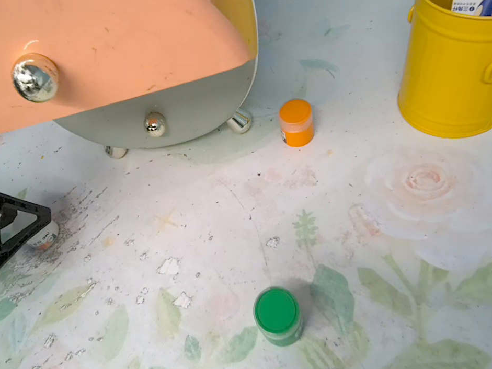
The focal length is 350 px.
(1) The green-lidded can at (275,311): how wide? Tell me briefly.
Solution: Measured across, the green-lidded can at (275,311) comes to 1.3 inches.
